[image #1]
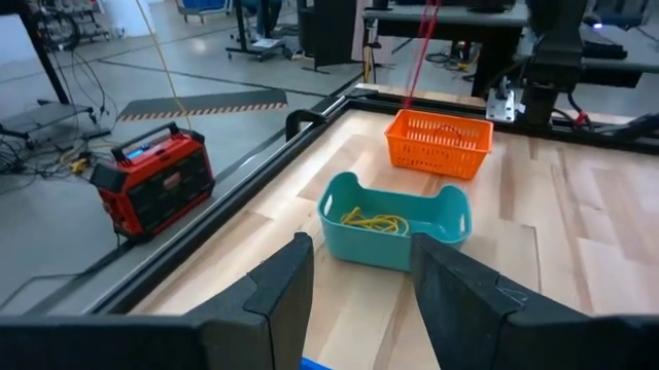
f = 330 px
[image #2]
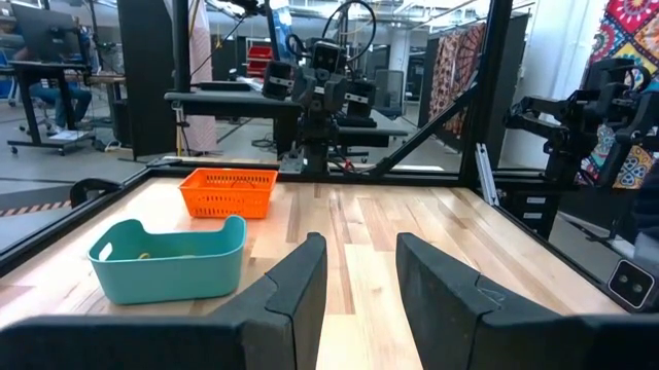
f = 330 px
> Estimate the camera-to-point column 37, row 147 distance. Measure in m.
3.90 meters
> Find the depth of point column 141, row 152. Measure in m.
3.58 meters
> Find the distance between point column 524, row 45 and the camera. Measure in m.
3.51 meters
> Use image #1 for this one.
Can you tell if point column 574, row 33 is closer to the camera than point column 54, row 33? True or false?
true
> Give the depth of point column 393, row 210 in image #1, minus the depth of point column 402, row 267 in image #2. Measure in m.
0.31 meters
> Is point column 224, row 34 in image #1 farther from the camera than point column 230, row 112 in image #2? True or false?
true
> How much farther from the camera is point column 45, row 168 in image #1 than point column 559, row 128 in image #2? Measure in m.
1.41 meters
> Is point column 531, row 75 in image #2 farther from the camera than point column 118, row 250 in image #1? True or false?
true
